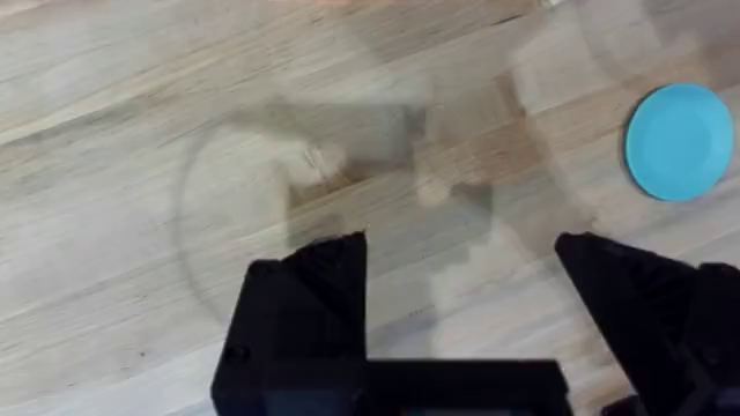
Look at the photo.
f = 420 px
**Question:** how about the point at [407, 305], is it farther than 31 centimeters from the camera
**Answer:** yes

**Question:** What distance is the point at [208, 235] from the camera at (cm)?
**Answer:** 37.9 centimeters

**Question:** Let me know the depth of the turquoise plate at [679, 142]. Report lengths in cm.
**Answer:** 41.4 centimeters

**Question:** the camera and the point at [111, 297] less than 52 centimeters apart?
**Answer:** yes

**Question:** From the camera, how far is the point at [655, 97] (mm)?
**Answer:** 406 millimeters

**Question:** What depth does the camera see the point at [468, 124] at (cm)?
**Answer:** 39.4 centimeters

